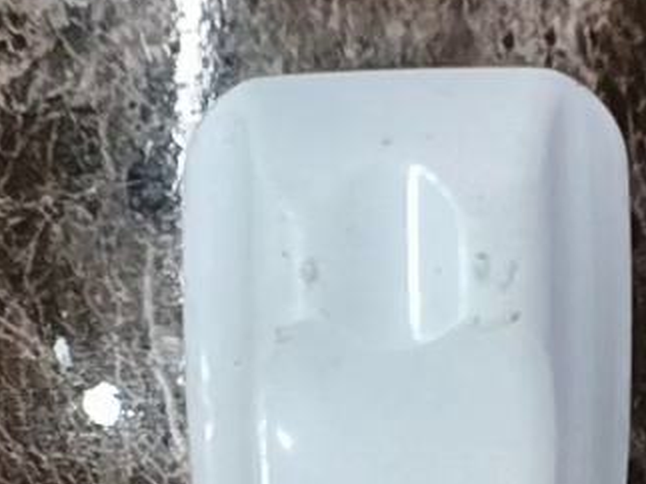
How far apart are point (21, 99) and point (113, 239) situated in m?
0.03

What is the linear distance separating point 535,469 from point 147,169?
7.4 centimetres

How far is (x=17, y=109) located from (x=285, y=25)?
49 millimetres

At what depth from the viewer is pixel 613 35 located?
0.310ft

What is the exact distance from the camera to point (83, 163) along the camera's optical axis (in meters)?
0.11

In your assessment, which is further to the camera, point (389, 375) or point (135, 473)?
point (135, 473)

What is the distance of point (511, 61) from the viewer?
0.10m

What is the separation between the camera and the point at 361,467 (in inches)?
2.63

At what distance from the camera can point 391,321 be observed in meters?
0.07

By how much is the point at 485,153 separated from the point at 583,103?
0.041 ft

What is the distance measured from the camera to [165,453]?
0.11m

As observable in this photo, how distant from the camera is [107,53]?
107 millimetres

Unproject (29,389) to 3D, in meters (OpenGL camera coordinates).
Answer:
(-0.054, -0.026, -0.114)

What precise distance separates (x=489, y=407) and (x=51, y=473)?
8.8cm

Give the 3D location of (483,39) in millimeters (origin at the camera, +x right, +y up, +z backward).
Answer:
(23, 31, -98)

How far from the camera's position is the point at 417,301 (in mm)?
66

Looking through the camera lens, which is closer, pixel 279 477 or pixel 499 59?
pixel 279 477

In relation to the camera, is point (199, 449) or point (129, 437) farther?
point (129, 437)

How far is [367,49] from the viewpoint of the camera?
10.0 cm

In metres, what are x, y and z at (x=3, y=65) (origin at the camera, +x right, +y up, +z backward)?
(-0.057, 0.031, -0.110)
